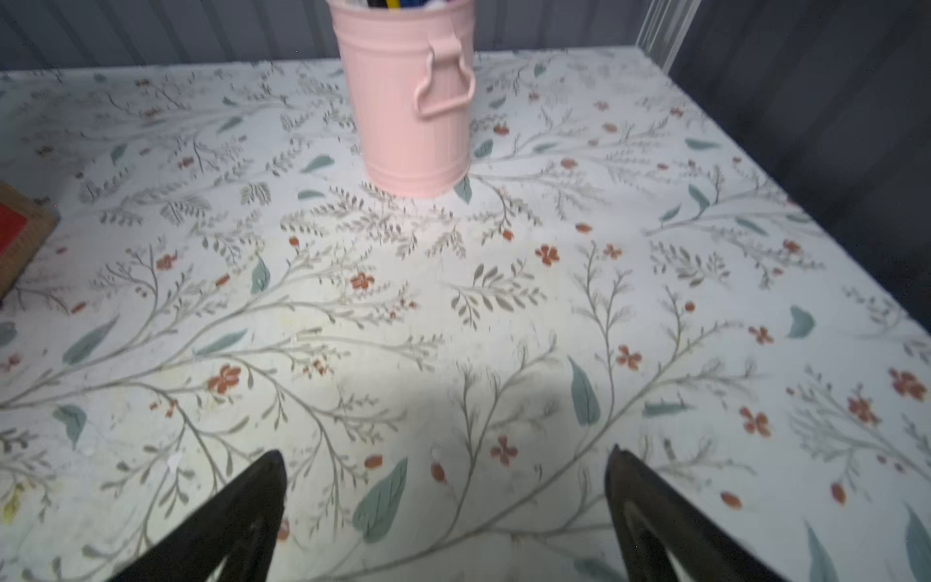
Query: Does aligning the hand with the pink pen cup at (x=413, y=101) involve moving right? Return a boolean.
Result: false
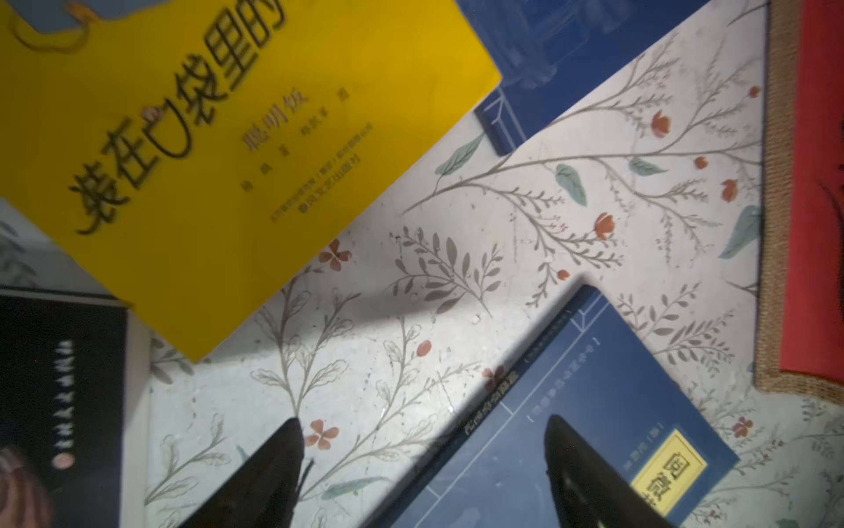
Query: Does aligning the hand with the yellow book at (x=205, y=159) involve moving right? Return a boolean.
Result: false
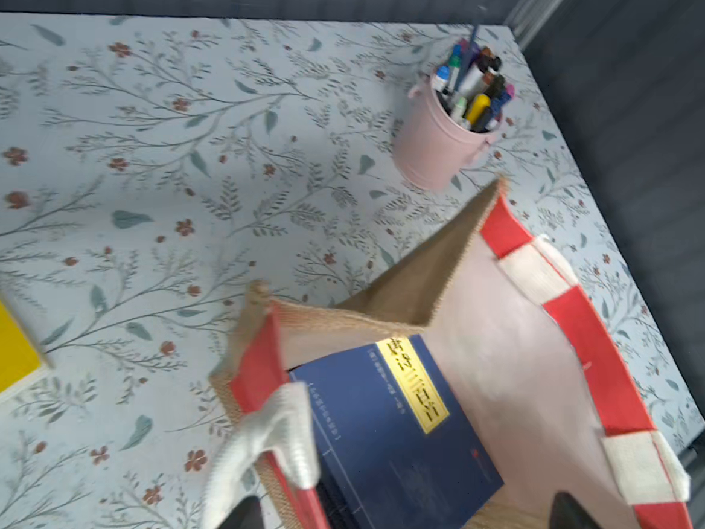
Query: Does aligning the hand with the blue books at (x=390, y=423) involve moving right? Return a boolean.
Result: false
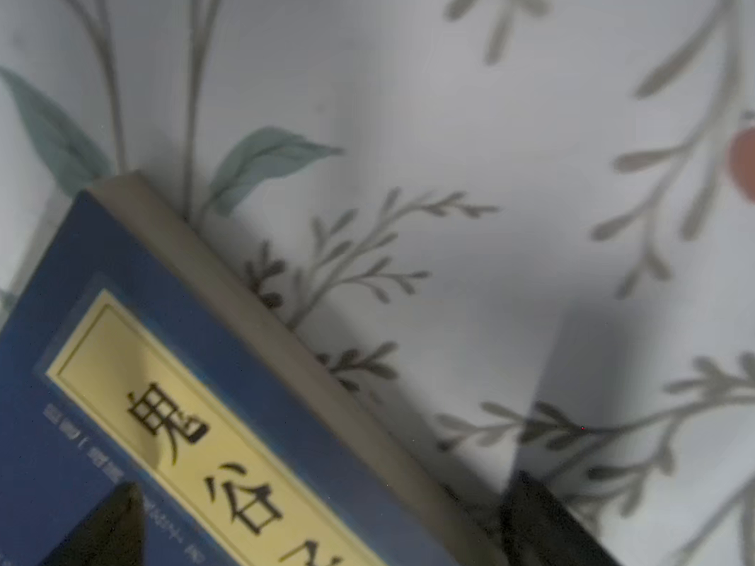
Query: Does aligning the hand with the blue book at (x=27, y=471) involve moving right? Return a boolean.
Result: false
